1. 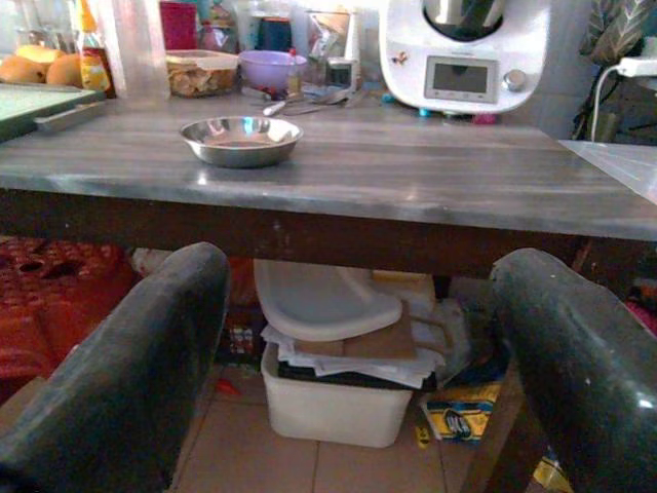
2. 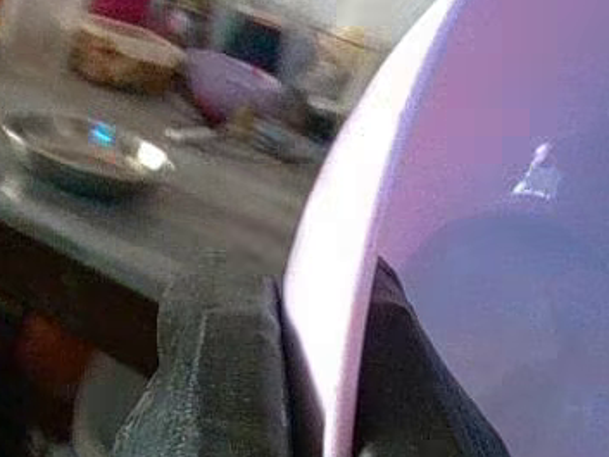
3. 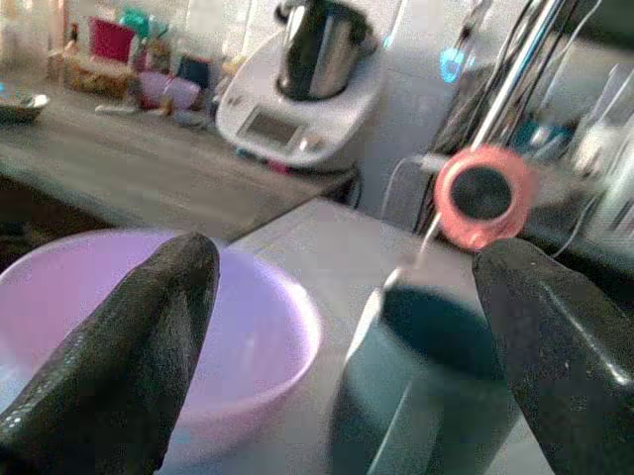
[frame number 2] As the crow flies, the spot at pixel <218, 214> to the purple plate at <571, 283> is 45.3 cm.
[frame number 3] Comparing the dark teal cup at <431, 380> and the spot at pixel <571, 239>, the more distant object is the spot at pixel <571, 239>.
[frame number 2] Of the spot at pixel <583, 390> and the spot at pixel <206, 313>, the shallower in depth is the spot at pixel <206, 313>.
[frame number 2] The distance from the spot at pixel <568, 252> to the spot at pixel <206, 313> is 9.4 cm.
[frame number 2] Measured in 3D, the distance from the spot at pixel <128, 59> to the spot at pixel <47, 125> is 31.0 cm.
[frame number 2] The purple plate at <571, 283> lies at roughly 14.3 cm from the camera.
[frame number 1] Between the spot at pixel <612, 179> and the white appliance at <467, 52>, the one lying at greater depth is the white appliance at <467, 52>.
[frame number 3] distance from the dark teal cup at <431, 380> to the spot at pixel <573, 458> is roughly 8.3 cm
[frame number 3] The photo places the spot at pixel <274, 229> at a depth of 48.8 cm.
